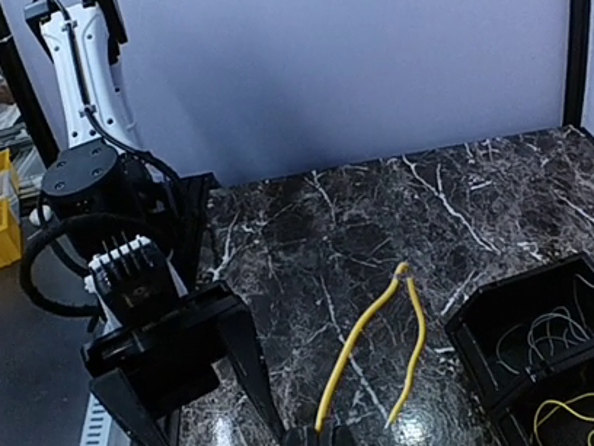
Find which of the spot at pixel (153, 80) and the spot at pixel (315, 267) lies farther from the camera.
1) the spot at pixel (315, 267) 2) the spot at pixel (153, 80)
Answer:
2
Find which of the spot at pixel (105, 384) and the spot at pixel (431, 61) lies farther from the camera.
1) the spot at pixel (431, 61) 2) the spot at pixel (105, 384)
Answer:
1
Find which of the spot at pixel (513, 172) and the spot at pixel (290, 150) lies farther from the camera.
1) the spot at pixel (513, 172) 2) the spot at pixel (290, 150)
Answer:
2
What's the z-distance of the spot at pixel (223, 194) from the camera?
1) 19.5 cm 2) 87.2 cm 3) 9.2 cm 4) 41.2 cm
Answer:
2
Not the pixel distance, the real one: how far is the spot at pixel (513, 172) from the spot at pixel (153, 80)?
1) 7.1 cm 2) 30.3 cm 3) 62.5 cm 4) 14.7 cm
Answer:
3
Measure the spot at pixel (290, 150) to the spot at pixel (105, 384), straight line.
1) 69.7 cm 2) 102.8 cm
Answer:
1
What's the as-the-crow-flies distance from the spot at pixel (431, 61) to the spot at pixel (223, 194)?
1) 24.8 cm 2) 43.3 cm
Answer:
2
